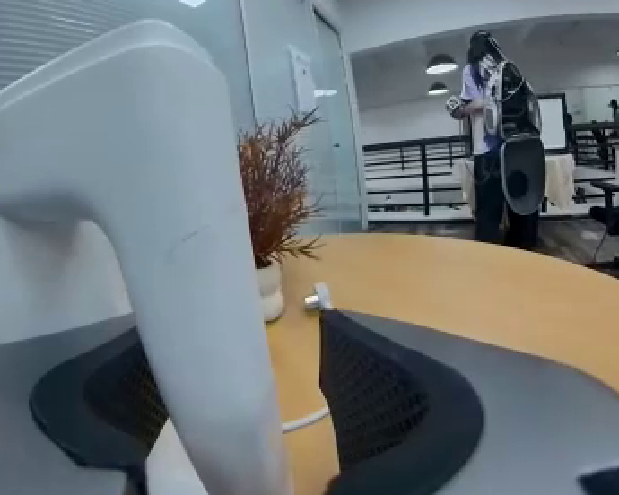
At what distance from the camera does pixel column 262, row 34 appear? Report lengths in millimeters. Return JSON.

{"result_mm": 1166}

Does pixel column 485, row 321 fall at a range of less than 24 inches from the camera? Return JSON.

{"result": true}

